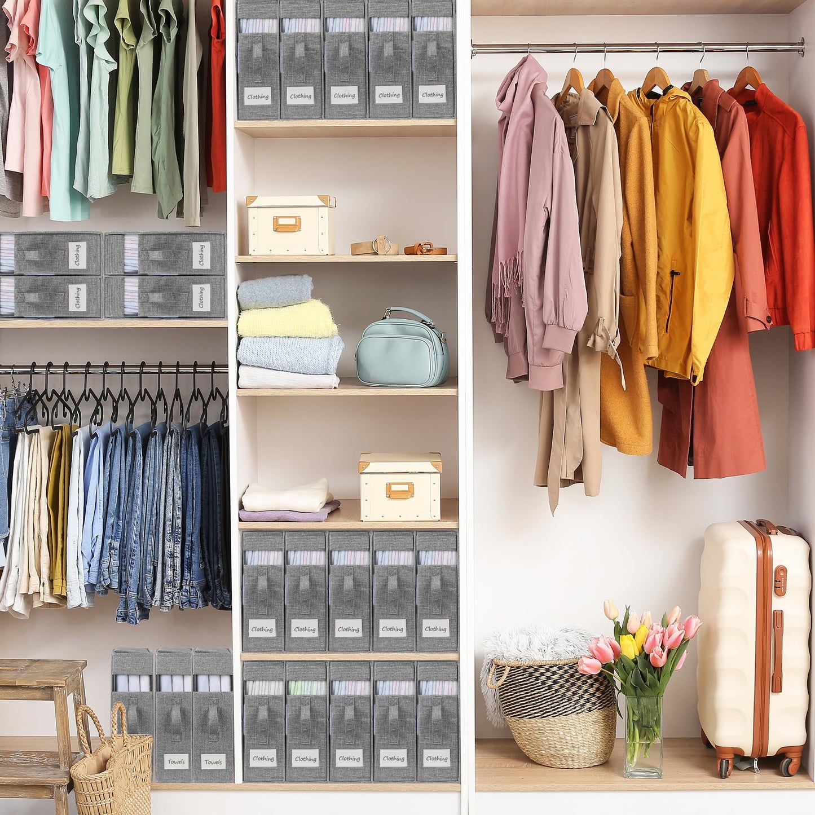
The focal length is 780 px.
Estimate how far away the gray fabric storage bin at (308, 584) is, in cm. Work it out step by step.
Endpoints: (305, 531), (305, 651)
True size: about 36.3 cm
Size in the image = 651 - 531 = 120 px
Depth = focal length * true size / size in the image = 780 * 36.3 / 120 = 235.9 cm
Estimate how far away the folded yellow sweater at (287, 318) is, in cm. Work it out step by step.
Endpoints: (237, 325), (337, 325)
True size: about 30.4 cm
Size in the image = 337 - 237 = 100 px
Depth = focal length * true size / size in the image = 780 * 30.4 / 100 = 237.1 cm
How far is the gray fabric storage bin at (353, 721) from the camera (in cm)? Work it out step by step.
Endpoints: (350, 661), (350, 781)
True size: about 36.0 cm
Size in the image = 781 - 661 = 120 px
Depth = focal length * true size / size in the image = 780 * 36.0 / 120 = 234.0 cm
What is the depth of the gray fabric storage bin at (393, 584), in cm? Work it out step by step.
Endpoints: (393, 531), (394, 651)
True size: about 36.3 cm
Size in the image = sqrt((394 - 393)^2 + (651 - 531)^2) = 120 px
Depth = focal length * true size / size in the image = 780 * 36.3 / 120 = 235.9 cm
